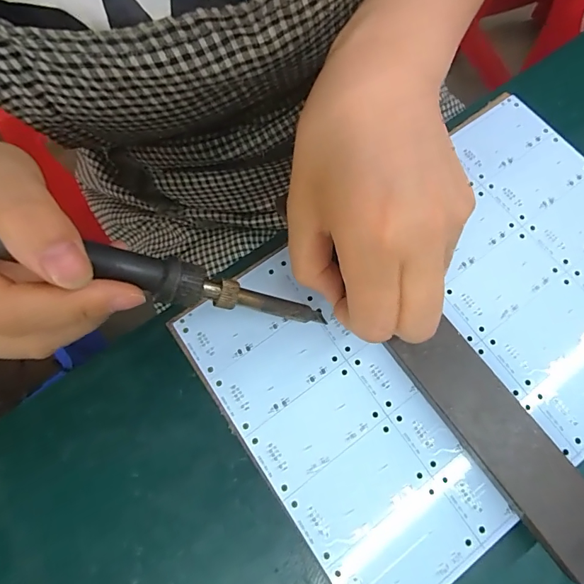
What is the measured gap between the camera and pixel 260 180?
1.098 feet

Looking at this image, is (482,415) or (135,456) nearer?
(482,415)

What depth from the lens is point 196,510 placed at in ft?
0.693

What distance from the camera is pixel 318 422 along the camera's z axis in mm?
199

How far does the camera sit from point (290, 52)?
0.611ft

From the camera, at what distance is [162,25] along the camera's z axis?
15.6cm

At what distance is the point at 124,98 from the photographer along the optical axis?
19.2 cm

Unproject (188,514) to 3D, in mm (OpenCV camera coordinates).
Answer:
(-48, 106, 211)

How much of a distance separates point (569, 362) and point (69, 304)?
0.220m

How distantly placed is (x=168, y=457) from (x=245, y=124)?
21.9 cm

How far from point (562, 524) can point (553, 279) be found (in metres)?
0.112

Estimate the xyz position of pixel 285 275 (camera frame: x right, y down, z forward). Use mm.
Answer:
(-2, -10, 220)

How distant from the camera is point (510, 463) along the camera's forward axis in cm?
17.1

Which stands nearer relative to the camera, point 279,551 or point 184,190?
point 279,551

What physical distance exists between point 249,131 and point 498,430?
0.247 metres

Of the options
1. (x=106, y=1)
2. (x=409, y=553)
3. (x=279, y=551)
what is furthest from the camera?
(x=279, y=551)

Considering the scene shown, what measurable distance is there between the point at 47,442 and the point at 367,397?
16.7 cm

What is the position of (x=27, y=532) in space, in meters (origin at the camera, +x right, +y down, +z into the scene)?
(-0.125, 0.115, 0.220)

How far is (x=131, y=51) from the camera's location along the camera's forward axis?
0.539 feet

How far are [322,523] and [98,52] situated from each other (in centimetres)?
21.9

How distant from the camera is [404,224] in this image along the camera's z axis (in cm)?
13.6

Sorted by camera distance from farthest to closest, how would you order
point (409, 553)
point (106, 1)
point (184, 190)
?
point (184, 190) → point (409, 553) → point (106, 1)

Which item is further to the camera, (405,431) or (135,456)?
(135,456)
